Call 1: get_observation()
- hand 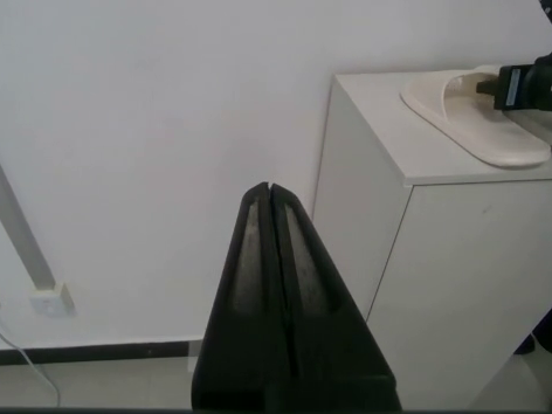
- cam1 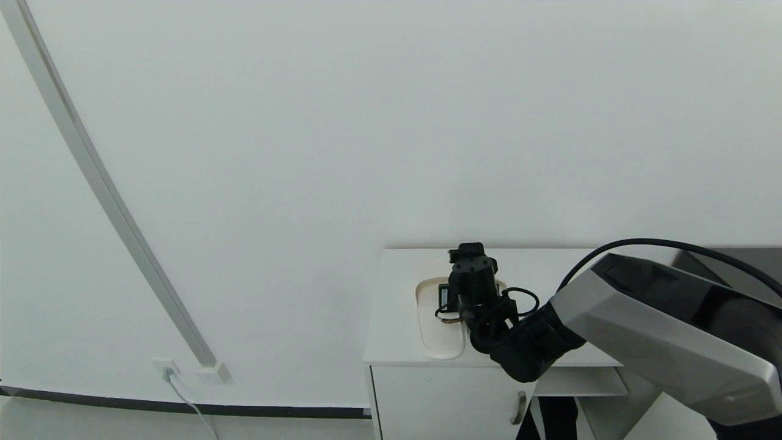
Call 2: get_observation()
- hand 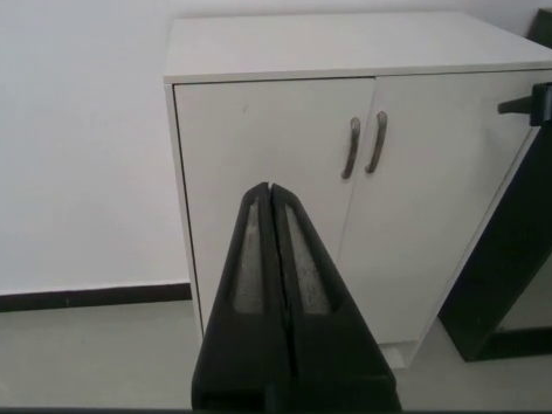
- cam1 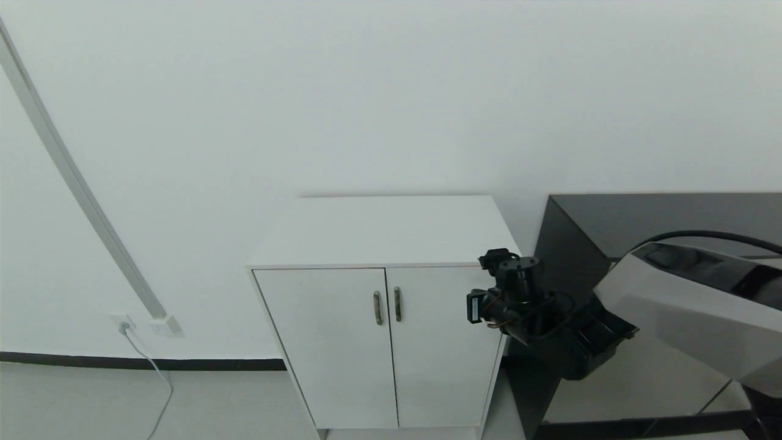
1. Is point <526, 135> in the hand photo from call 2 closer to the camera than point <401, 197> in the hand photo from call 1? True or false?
False.
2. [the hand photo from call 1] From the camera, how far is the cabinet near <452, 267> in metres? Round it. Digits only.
0.42
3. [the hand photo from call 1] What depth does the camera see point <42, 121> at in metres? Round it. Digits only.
0.53
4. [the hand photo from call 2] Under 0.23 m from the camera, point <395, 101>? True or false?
False.
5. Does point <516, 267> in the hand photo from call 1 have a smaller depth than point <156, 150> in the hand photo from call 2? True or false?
True.
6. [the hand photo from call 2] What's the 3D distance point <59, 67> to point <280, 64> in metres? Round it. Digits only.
0.43
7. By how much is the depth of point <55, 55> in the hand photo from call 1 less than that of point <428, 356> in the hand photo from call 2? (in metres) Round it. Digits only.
0.50
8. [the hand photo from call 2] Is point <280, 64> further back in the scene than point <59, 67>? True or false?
False.
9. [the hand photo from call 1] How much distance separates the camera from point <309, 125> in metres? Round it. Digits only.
0.60
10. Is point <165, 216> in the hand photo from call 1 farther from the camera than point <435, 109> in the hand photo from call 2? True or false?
True.
